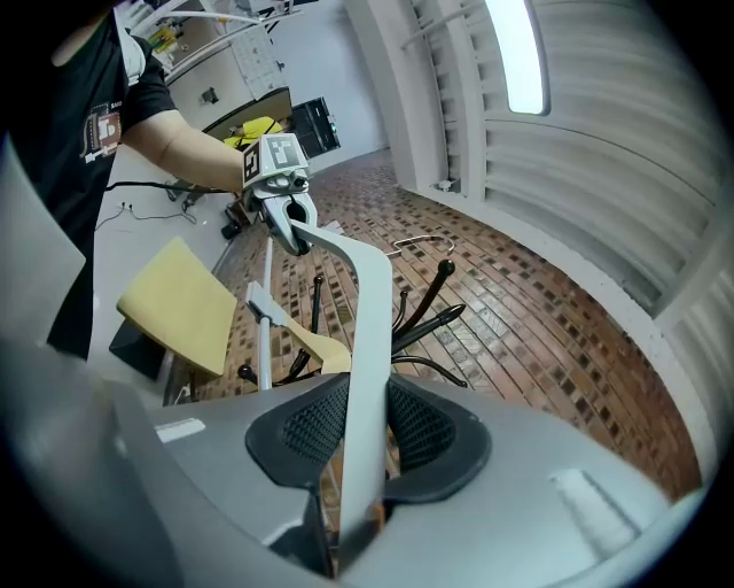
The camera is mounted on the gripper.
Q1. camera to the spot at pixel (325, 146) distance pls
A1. About 5111 mm from the camera.

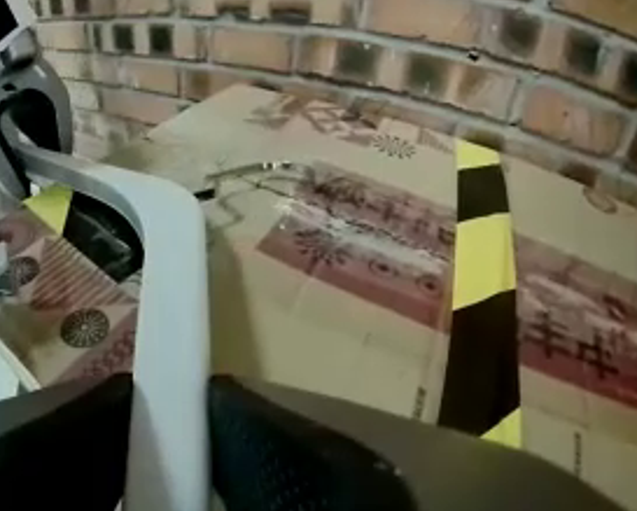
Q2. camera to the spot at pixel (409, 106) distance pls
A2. About 391 mm from the camera.

